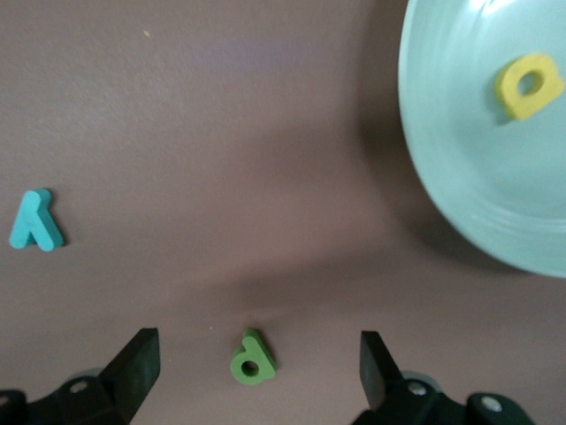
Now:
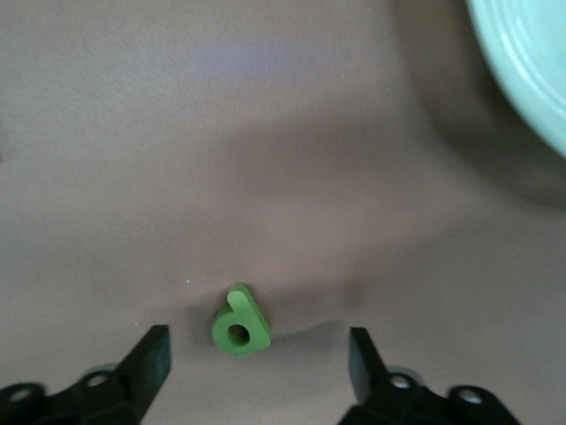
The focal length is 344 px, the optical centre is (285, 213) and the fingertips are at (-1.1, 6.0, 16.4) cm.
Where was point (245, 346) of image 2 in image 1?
[255, 376]
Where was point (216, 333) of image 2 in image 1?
[233, 367]
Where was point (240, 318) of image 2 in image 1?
[252, 355]
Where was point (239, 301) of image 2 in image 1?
[251, 343]
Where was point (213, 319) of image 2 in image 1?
[231, 356]
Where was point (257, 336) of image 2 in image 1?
[264, 368]
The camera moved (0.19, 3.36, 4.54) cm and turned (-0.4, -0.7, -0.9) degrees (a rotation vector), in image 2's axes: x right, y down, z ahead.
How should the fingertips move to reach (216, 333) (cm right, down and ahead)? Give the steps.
Same point in image 1: (233, 367)
Lens distortion: small
Without the rotation = (233, 367) rotated by (0.4, 0.7, 0.9) degrees = (235, 363)
Disparity in y = 363 − 333 = 30 px
Pixels from centre = 363 − 213 = 150 px
Depth = (focal length × move down − pixels from centre × move ahead) ÷ disparity = (344 × 3.36 − 150 × 4.54) ÷ 30 = (1155.84 − 681) ÷ 30 = 474.84 ÷ 30 = 15.8 cm
Right of the camera = (x − centre x) × depth ÷ focal length = (216 − 285) × 15.8 ÷ 344 = -3.2 cm
Down from the camera = (y − centre y) × depth ÷ focal length = (333 − 213) × 15.8 ÷ 344 = 5.5 cm
Offset = (right, down, depth) − fingertips = (-3.2, 5.5, 15.8) − (-1.1, 6.0, 16.4) = (-2.1, -0.5, -0.6) cm
Between the fingers? maybe
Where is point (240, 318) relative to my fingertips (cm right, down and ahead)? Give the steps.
Same point in image 1: (252, 355)
Lens distortion: small
Without the rotation = (252, 355) rotated by (0.4, 0.7, 0.9) degrees = (254, 352)
Disparity in y = 352 − 318 = 34 px
Pixels from centre = 352 − 213 = 139 px
Depth = (focal length × move down − pixels from centre × move ahead) ÷ disparity = (344 × 3.36 − 139 × 4.54) ÷ 34 = (1155.84 − 631.06) ÷ 34 = 524.78 ÷ 34 = 15.4 cm
Right of the camera = (x − centre x) × depth ÷ focal length = (240 − 285) × 15.4 ÷ 344 = -2.0 cm
Down from the camera = (y − centre y) × depth ÷ focal length = (318 − 213) × 15.4 ÷ 344 = 4.7 cm
Offset = (right, down, depth) − fingertips = (-2.0, 4.7, 15.4) − (-1.1, 6.0, 16.4) = (-0.9, -1.3, -1.0) cm
Between the fingers? maybe
